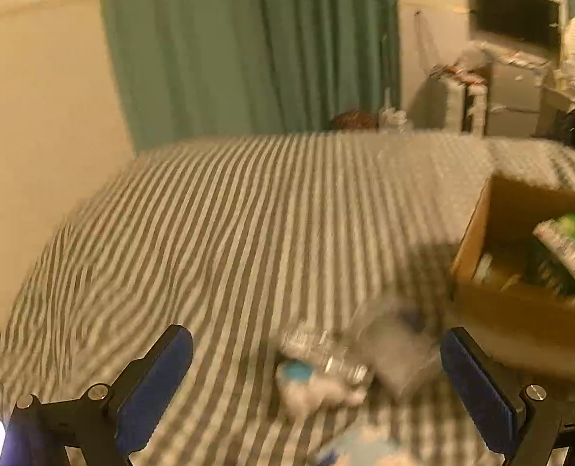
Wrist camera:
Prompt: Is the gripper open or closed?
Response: The gripper is open.

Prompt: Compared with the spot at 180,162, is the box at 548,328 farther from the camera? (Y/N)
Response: N

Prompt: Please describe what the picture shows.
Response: The picture shows two dark gripper fingers above a striped fabric surface that holds several blurry items and an open cardboard box, with a green curtain in the background.

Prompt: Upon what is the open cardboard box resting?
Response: The cardboard box is on the striped fabric.

